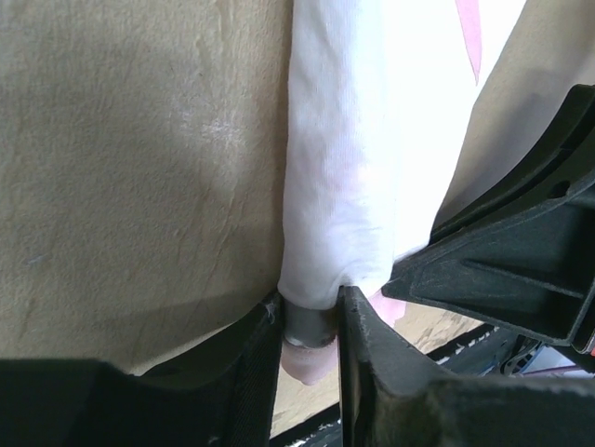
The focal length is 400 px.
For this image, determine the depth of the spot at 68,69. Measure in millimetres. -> 82 mm.
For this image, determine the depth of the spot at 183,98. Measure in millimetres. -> 96 mm.
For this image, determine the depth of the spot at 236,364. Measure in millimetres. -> 79 mm.
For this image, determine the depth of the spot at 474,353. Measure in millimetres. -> 340 mm.
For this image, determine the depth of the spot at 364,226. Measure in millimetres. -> 123 mm.
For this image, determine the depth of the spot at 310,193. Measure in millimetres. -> 115 mm.
